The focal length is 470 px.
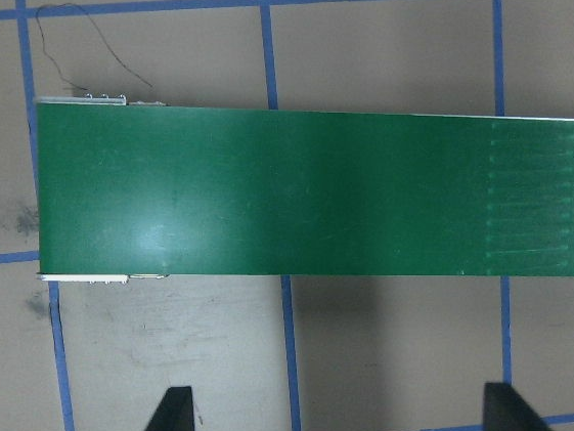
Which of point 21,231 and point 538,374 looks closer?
point 21,231

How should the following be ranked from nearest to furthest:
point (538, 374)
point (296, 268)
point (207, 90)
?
point (296, 268), point (207, 90), point (538, 374)

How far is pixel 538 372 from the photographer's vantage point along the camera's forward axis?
53.2 centimetres

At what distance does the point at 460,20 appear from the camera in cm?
50.4

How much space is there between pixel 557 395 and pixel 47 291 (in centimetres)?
57.9

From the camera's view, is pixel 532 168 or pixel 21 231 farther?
pixel 21 231

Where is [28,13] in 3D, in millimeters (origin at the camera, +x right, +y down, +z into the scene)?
(-261, -203, 484)

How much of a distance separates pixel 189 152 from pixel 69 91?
0.537 feet

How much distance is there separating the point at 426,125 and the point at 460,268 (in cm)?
14.0

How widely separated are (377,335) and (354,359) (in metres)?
0.037

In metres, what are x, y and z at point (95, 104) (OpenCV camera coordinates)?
(-0.168, -0.097, 0.421)

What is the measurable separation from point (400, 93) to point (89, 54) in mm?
325

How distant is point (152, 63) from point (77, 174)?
0.145 metres

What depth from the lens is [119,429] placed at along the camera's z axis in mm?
515

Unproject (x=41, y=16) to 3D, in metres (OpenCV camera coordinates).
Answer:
(-0.248, -0.200, 0.485)

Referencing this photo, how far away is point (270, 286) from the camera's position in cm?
51.2

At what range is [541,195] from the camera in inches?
17.67

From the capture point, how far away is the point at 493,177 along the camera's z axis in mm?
445

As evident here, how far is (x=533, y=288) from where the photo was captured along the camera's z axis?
0.526 m

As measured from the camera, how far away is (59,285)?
1.646 ft

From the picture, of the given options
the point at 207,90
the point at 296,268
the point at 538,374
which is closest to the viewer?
the point at 296,268

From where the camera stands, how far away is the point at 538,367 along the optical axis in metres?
0.532

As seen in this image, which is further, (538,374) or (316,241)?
(538,374)
